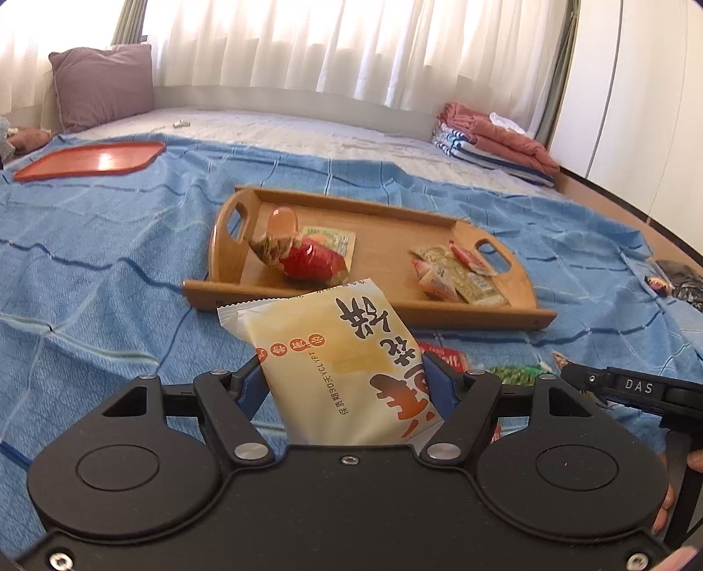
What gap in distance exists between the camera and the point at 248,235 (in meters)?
0.35

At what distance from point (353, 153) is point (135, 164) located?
24.44 inches

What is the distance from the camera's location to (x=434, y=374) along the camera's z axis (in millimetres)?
126

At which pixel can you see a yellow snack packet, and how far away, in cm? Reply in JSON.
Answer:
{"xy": [334, 352], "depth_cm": 13.7}

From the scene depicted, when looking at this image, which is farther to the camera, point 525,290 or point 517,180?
point 517,180

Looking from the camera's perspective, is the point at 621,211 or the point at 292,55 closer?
the point at 621,211

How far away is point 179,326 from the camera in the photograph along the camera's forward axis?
0.733 feet

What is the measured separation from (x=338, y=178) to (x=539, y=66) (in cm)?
164.0

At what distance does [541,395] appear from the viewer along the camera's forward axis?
78 millimetres

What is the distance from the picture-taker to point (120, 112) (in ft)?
3.46

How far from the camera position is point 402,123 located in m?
1.55

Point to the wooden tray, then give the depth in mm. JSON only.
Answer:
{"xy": [440, 308], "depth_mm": 281}

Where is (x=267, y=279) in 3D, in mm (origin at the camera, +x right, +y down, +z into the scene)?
(-76, 2, 295)

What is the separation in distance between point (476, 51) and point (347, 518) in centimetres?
191.0

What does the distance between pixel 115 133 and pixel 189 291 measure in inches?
39.79

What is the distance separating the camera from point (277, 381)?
4.87 inches

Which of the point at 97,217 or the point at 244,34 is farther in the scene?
the point at 244,34

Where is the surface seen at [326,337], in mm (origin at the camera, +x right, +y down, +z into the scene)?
(-10, 27, 142)

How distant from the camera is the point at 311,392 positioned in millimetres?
124
